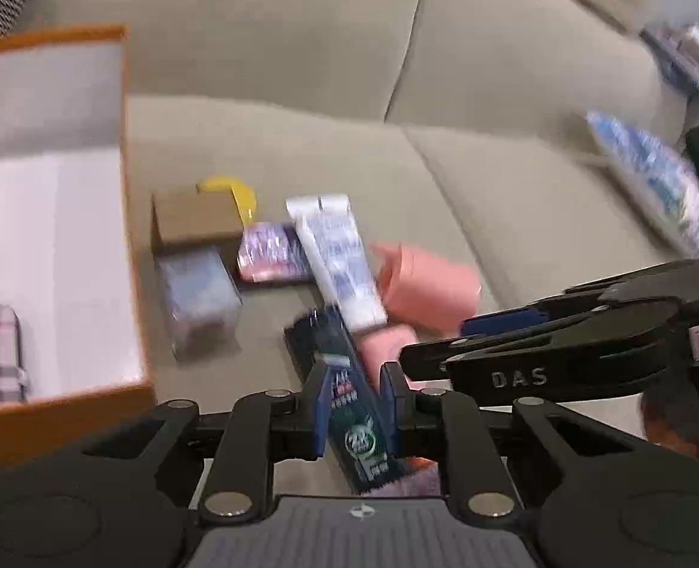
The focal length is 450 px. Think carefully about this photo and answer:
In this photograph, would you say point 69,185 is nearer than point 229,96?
Yes

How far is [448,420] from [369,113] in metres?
0.56

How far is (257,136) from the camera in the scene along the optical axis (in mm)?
462

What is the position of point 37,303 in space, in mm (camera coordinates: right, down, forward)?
(-213, 15, 252)

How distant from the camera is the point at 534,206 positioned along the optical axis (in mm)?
565

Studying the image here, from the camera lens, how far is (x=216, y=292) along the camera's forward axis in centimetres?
26.6

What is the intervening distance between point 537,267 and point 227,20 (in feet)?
1.49

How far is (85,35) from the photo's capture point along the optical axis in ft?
0.85

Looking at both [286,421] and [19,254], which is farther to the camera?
[19,254]

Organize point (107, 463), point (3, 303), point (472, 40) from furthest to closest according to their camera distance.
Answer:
point (472, 40)
point (3, 303)
point (107, 463)

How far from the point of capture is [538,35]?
595mm

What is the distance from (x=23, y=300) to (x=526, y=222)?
1.769 feet

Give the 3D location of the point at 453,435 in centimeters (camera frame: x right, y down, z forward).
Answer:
(2.0, 3.0, 8.3)

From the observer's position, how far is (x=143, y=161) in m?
0.38

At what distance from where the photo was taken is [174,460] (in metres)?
0.08

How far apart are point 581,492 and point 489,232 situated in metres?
0.46

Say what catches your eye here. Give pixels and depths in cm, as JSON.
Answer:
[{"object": "dark tube", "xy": [359, 406], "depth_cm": 26.8}, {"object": "beige sofa", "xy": [269, 48], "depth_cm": 46.9}, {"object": "orange box", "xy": [12, 203], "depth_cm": 27.9}]

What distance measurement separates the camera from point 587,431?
7.9cm
